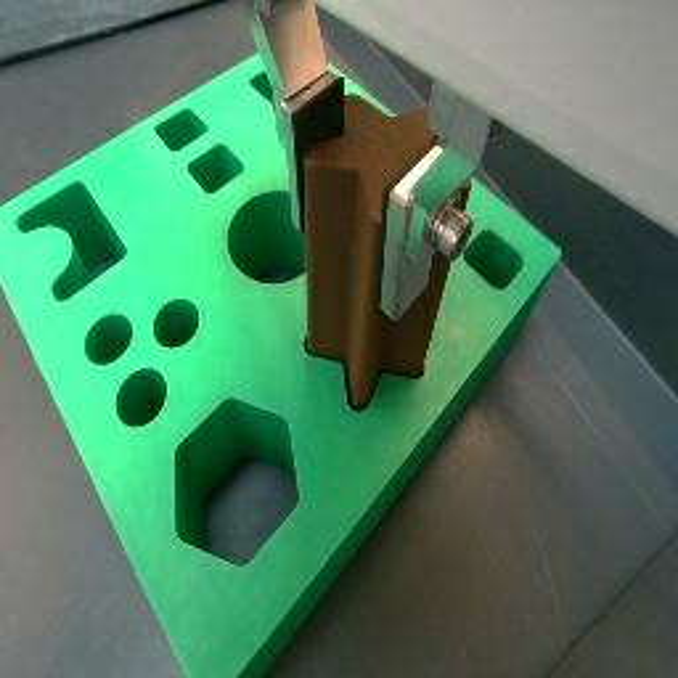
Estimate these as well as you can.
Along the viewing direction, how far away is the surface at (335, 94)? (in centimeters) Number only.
13.4

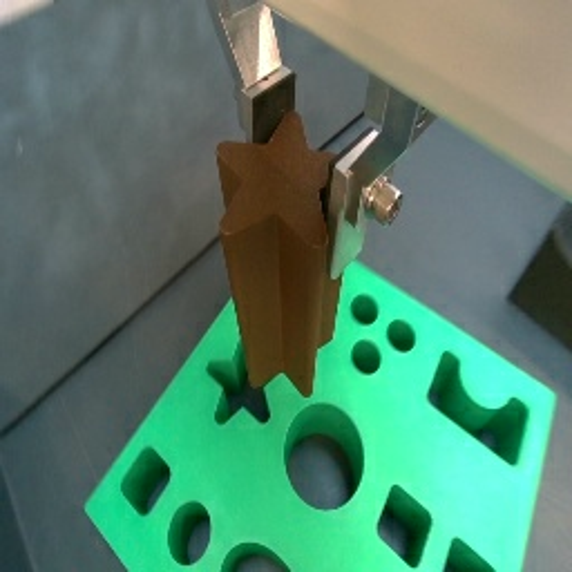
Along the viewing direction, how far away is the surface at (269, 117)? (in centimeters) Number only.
14.1

